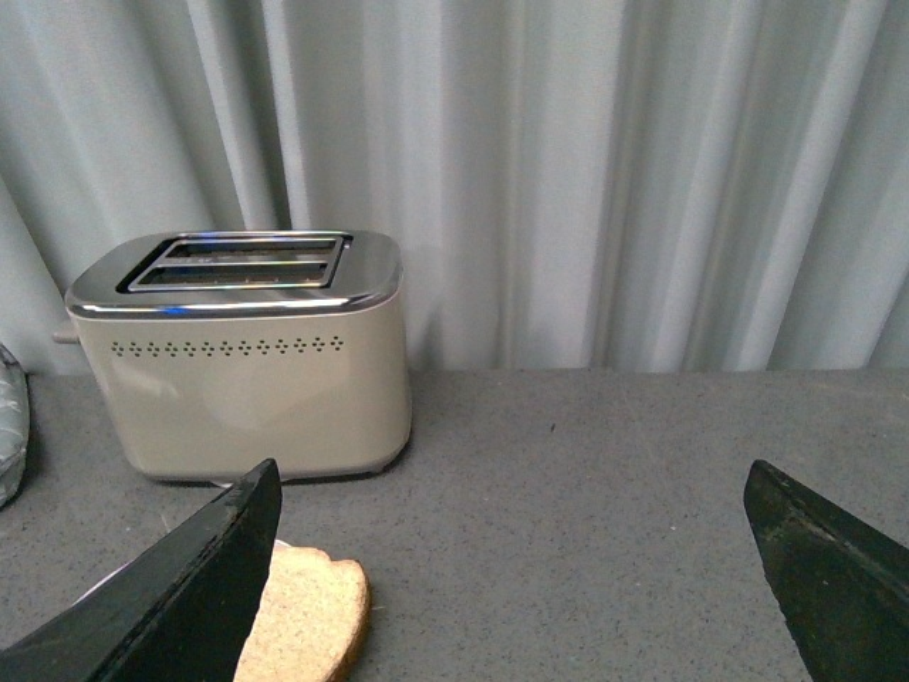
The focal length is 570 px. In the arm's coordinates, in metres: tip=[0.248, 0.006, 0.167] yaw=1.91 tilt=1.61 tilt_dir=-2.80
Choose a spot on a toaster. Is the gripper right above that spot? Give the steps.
Toaster: pixel (242, 348)
Spot straight below the gripper: below the image
Offset right in the image ~ -0.170 m
Offset up in the image ~ 0.287 m
Image right, in the arm's axes = (cos(yaw), sin(yaw)) = (cos(1.91), sin(1.91)) = (-0.333, 0.943)
Image up, in the arm's axes = (-sin(yaw), cos(yaw)) = (-0.943, -0.333)
Move = offset right * image right + offset up * image up = -0.170 * (-0.333, 0.943) + 0.287 * (-0.943, -0.333) = (-0.214, -0.256) m
Goal = tip + move = (0.248, 0.006) + (-0.214, -0.256) = (0.034, -0.250) m
Distance to move = sqrt((-0.214)**2 + (-0.256)**2) = 0.334 m
Lined up (within 0.02 m)? 0.334 >= 0.02, so no
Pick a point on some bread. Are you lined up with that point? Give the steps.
Bread: pixel (307, 635)
Spot straight below the gripper: below the image
Offset right in the image ~ -0.106 m
Offset up in the image ~ 0.141 m
Image right, in the arm's axes = (cos(yaw), sin(yaw)) = (cos(1.91), sin(1.91)) = (-0.333, 0.943)
Image up, in the arm's axes = (-sin(yaw), cos(yaw)) = (-0.943, -0.333)
Move = offset right * image right + offset up * image up = -0.106 * (-0.333, 0.943) + 0.141 * (-0.943, -0.333) = (-0.098, -0.147) m
Goal = tip + move = (0.248, 0.006) + (-0.098, -0.147) = (0.150, -0.141) m
Distance to move = sqrt((-0.098)**2 + (-0.147)**2) = 0.177 m
Lined up (within 0.02 m)? 0.177 >= 0.02, so no
